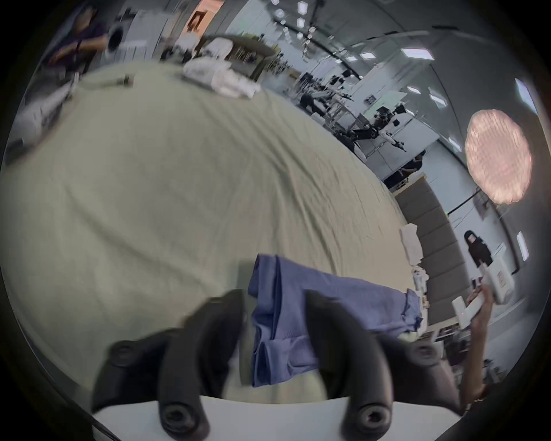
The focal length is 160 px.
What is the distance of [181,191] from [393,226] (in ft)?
2.924

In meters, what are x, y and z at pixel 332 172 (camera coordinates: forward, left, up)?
(0.496, -0.184, 0.159)

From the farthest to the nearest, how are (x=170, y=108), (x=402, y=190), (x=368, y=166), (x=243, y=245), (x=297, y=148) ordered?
(x=368, y=166)
(x=402, y=190)
(x=297, y=148)
(x=170, y=108)
(x=243, y=245)

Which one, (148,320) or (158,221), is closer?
(148,320)

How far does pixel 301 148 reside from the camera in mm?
447

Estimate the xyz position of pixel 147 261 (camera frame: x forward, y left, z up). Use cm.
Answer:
(11.8, 12.0, -3.8)

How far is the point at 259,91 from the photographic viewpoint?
59.8cm

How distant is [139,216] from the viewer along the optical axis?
0.429 feet

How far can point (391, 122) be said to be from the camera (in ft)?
6.015

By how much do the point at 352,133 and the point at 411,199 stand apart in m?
1.850

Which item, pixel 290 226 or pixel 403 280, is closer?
pixel 290 226

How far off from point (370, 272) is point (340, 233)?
137 millimetres

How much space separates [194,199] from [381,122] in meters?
3.070

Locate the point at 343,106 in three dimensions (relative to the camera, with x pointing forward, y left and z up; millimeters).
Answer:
(2991, -1597, 2692)

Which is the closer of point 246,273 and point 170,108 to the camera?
point 246,273

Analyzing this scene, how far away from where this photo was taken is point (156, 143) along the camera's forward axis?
18.0 centimetres

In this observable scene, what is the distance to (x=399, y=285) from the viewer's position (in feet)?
1.461

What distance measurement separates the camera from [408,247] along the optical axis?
68.1 cm

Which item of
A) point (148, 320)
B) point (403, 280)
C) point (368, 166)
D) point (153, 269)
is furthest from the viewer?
point (368, 166)

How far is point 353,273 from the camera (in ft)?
0.976

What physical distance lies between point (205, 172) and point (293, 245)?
16.6 cm

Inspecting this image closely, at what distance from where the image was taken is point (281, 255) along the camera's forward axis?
8.48 inches

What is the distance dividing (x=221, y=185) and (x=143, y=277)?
153 mm
